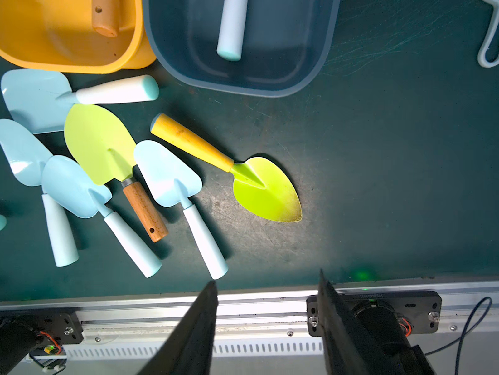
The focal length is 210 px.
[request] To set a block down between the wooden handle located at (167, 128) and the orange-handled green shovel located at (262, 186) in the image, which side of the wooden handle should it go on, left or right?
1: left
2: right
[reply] 2
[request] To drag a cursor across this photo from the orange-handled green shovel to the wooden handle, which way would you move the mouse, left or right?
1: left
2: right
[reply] 1
